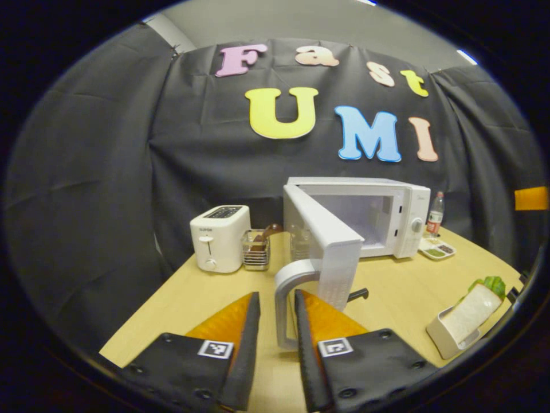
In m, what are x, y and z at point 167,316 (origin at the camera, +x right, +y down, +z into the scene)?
(-0.234, 0.269, 0.276)

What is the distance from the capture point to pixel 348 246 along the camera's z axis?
4.56 inches

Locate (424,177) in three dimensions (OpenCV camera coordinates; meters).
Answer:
(0.853, -0.195, 0.781)

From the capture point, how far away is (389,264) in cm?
45.9

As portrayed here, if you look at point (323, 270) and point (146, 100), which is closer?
point (323, 270)

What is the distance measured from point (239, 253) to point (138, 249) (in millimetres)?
507

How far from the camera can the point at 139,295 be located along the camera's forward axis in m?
0.560

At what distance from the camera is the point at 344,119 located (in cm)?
74.3

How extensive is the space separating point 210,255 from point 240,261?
0.320ft

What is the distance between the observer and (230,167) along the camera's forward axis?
2.517 feet

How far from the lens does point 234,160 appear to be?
76.2 centimetres

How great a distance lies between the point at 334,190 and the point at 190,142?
2.199 ft

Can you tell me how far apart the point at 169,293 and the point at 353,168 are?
0.898m

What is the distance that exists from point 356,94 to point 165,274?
144.2cm

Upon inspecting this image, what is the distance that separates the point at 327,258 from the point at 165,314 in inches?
15.49

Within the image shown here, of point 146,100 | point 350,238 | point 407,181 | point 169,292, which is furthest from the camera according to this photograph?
point 407,181

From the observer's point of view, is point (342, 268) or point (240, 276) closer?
point (342, 268)

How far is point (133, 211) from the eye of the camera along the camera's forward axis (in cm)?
61.2

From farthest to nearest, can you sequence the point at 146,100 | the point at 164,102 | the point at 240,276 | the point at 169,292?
the point at 164,102 > the point at 146,100 > the point at 240,276 > the point at 169,292

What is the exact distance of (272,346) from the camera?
0.226 meters

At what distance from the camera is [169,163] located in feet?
2.419

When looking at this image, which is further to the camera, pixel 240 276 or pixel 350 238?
pixel 240 276

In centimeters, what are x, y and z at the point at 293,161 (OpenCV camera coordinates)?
(8.2, -22.6, 78.6)
